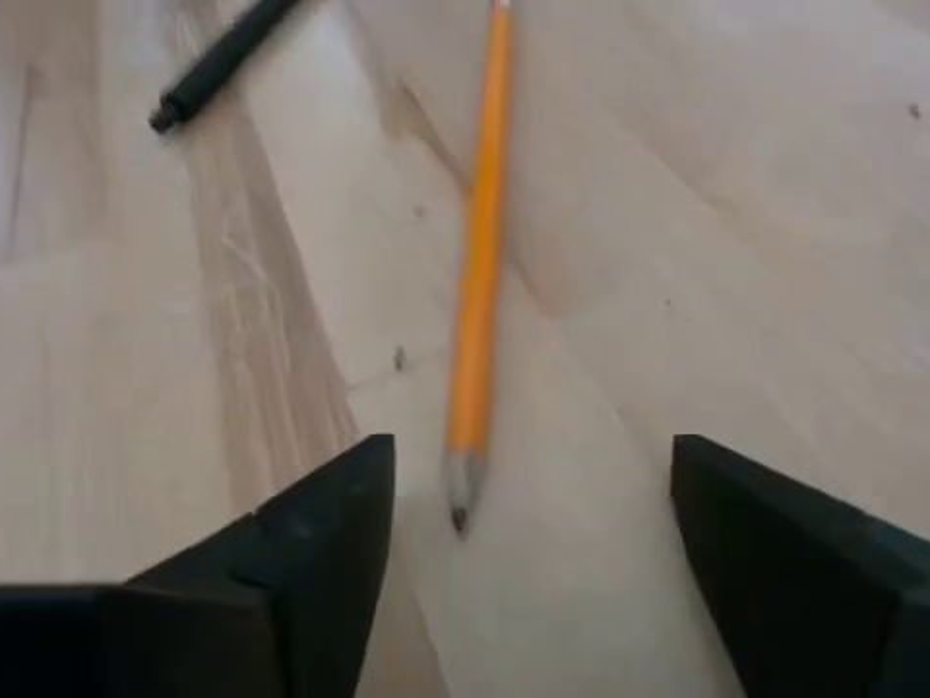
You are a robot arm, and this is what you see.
<question>Sweeping your eyes across from the right edge, would the black pen at 221,63 be seen after or before the midpoint?</question>
<answer>after</answer>
<question>If the black pen at 221,63 slid into the orange pencil at 473,253, which way would the orange pencil at 473,253 get knocked from the camera's view, left or right?</question>
<answer>right</answer>
